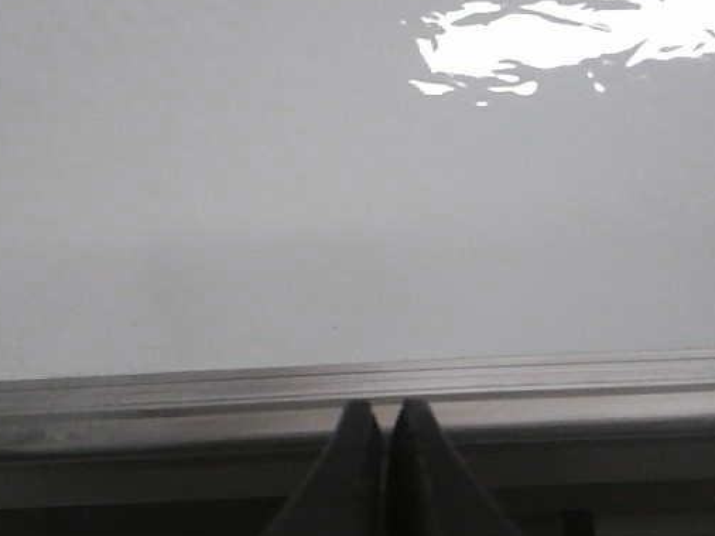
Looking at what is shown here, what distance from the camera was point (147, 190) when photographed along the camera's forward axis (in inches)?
7.79

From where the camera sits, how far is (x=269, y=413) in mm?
183

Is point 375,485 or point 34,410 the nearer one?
point 375,485

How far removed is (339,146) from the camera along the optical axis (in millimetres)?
195

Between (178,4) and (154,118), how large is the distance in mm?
34

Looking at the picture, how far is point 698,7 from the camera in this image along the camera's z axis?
0.19m

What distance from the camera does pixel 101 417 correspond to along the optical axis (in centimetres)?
18.6

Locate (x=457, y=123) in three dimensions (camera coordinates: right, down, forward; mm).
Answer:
(28, -40, 193)

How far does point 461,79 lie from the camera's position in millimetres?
195

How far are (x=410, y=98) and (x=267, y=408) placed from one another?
93mm

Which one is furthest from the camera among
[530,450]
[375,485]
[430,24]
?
[430,24]

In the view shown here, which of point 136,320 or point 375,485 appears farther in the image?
point 136,320

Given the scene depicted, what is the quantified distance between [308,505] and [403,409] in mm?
31

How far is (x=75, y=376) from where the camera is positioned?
193 mm

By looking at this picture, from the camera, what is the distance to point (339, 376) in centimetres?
18.6

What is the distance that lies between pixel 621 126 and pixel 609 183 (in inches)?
0.65

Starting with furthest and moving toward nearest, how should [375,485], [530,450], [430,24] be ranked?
[430,24] > [530,450] > [375,485]

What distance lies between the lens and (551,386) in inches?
7.05

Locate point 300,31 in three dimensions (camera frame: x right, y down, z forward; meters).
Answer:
(-0.016, -0.068, 0.200)

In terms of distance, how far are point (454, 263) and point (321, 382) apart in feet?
0.16

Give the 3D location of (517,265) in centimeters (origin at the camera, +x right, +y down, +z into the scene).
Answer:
(4.3, -0.1, 18.7)

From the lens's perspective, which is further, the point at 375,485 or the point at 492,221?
the point at 492,221

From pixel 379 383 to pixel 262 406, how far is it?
3.1cm
